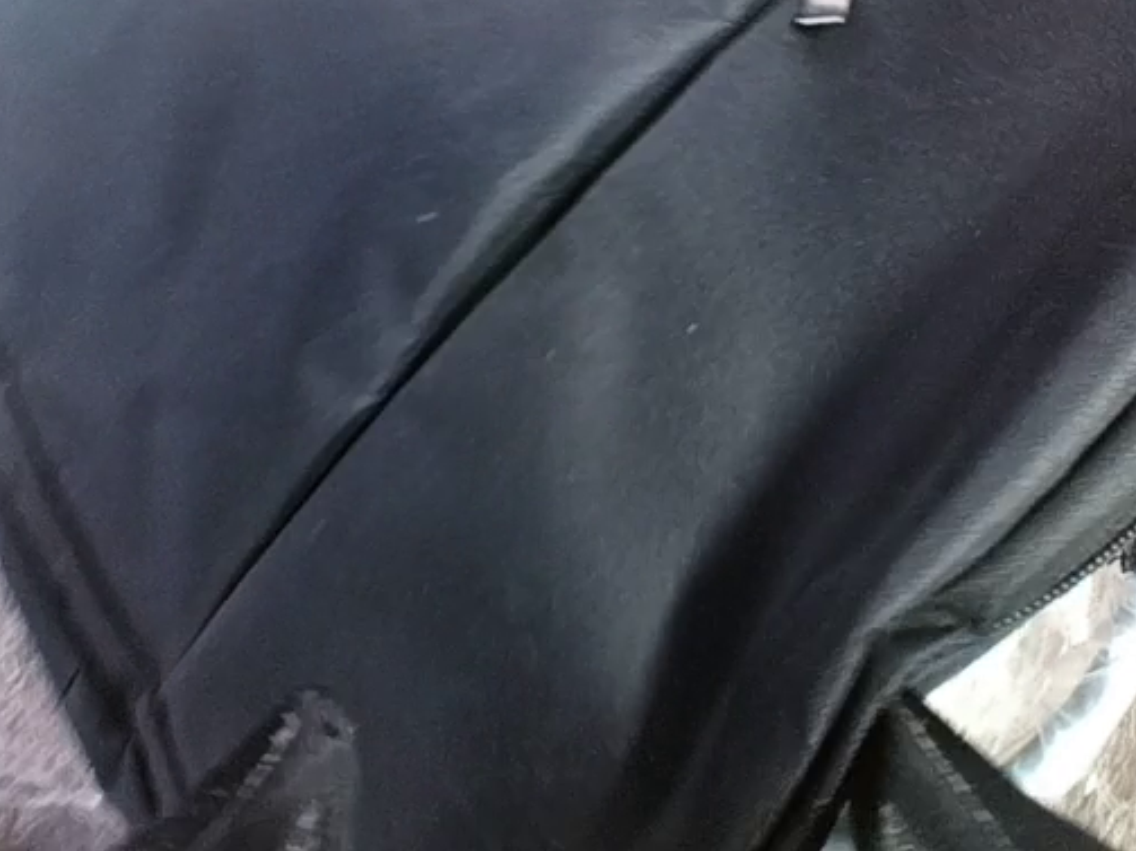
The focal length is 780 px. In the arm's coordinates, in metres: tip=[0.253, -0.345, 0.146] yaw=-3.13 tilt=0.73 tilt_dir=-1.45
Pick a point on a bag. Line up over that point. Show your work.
Bag: at (482, 332)
Going straight down, the gripper lands at: (615, 690)
Offset right in the image ≈ -0.025 m
Offset up in the image ≈ 0.065 m
Image right, in the arm's axes = (cos(yaw), sin(yaw)) = (cos(-3.13), sin(-3.13)) = (-1.000, -0.012)
Image up, in the arm's axes = (-sin(yaw), cos(yaw)) = (0.012, -1.000)
Move = offset right × image right + offset up × image up = -0.025 × (-1.000, -0.012) + 0.065 × (0.012, -1.000) = (0.026, -0.065) m
New position = tip + move = (0.253, -0.345) + (0.026, -0.065) = (0.279, -0.410) m
Distance to move = √(0.026² + (-0.065)²) = 0.070 m
Already lined up (within 0.02 m)? 0.070 ≥ 0.02, so no
